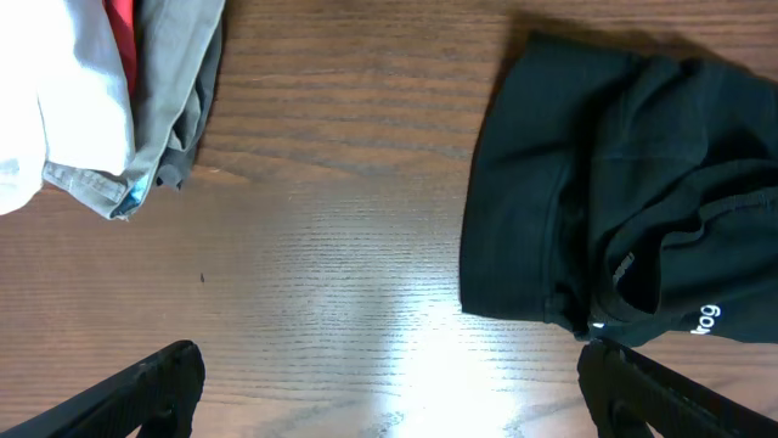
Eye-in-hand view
Q1. If this photo were placed immediately to the right of another photo, would the black garment near column 620, row 232 be closer to the join than to this photo's outer edge?
A1. no

Q2. For someone behind the camera facing the same way, is the small white logo near column 711, row 312 on their left-hand side?
A2. no

